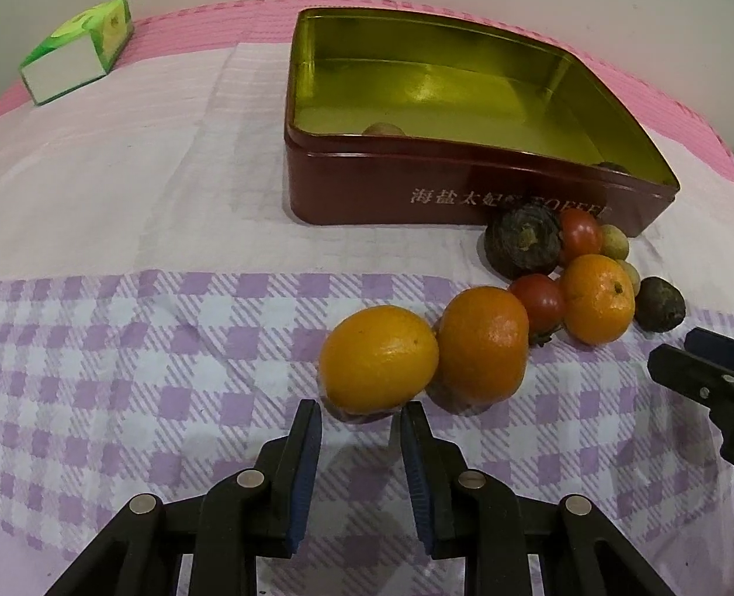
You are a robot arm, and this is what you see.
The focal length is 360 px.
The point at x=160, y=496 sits 106 mm from the camera.
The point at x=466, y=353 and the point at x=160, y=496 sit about 126 mm from each other.
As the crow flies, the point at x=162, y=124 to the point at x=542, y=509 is 281 mm.
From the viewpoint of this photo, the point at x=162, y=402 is 122 mm away.
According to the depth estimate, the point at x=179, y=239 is 156 mm from the camera.
